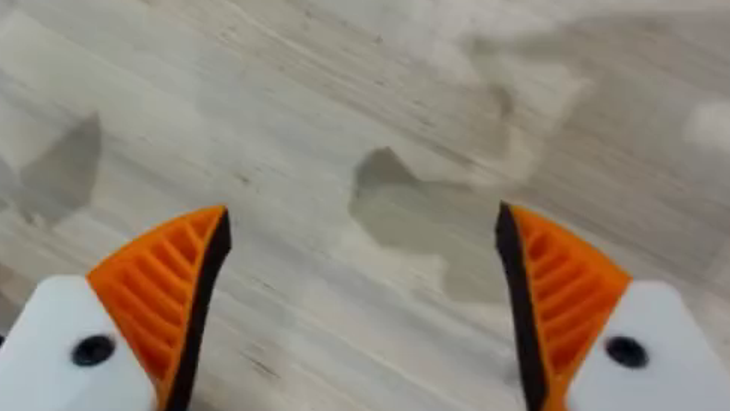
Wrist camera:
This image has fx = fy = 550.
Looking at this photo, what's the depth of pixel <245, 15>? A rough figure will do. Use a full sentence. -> Pixel <245, 15> has a depth from the camera of 34 cm.
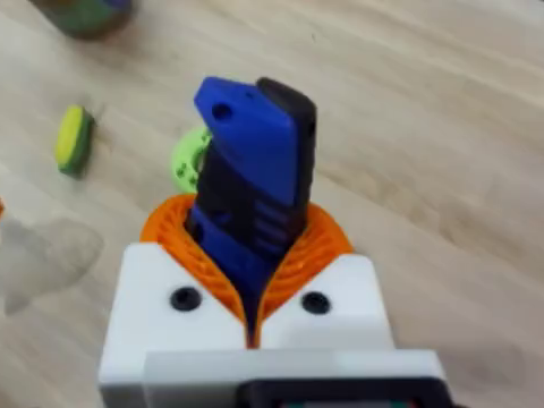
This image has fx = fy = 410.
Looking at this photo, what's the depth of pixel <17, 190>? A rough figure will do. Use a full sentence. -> Pixel <17, 190> has a depth from the camera of 53 cm.
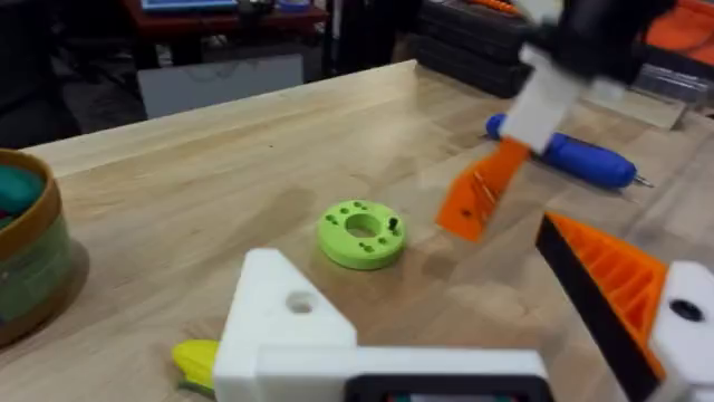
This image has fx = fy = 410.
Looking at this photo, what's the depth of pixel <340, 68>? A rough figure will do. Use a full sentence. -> Pixel <340, 68> has a depth from the camera of 246 cm.
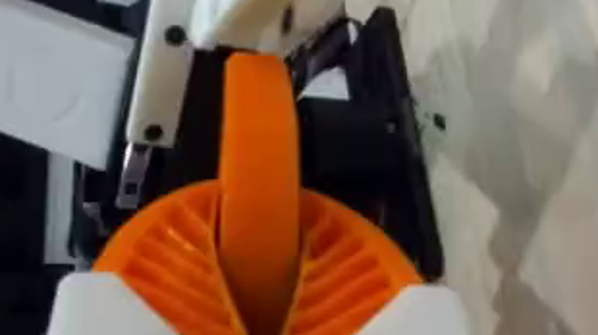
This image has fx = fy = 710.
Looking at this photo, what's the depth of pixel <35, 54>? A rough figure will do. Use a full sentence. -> Pixel <35, 54> has a depth from the camera of 29 cm.
